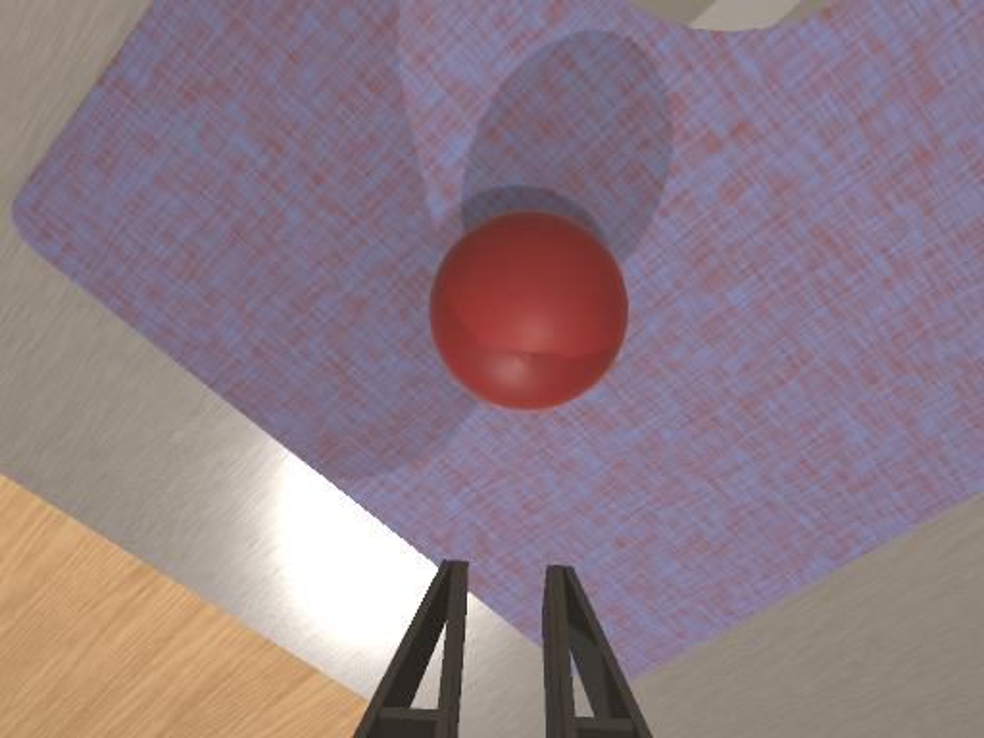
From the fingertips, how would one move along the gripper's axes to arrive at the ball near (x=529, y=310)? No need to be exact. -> right: 0 centimeters, up: 1 centimeter, forward: 8 centimeters
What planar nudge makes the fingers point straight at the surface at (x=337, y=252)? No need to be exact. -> left: 6 centimeters, up: 0 centimeters
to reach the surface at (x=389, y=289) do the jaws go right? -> no
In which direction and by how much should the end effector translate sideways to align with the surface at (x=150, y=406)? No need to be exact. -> left: 13 centimeters
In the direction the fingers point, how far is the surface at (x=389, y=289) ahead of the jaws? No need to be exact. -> 14 centimeters
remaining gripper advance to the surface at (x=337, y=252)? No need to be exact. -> 14 centimeters
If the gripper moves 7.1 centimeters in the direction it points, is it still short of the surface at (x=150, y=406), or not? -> yes
